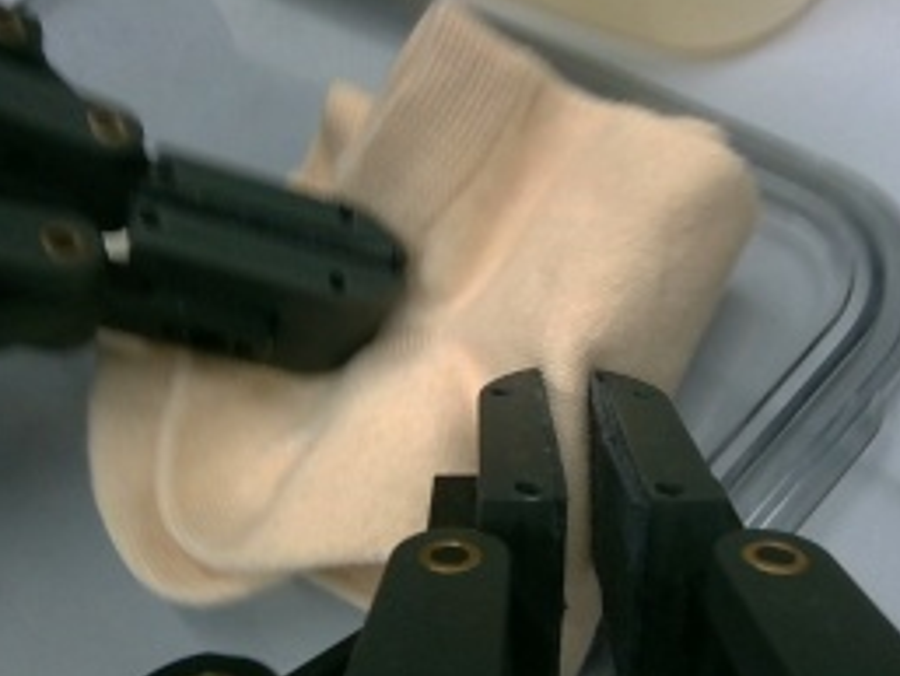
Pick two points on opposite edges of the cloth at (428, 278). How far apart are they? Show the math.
Real size ≈ 7.1 cm
Endpoints: (314, 572), (518, 50)
Size in pixels = √((518 − 314)² + (572 − 50)²) = 560 px
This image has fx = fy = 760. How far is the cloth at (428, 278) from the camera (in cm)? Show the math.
Distance = focal length × real size ÷ size in pixels = 760 × 7.1 ÷ 560 = 9.6 cm
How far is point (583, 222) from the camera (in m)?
0.097
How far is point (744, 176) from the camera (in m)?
0.096
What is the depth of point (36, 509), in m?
0.152
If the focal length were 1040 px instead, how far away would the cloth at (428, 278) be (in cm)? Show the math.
Distance = focal length × real size ÷ size in pixels = 1040 × 7.1 ÷ 560 = 13.2 cm
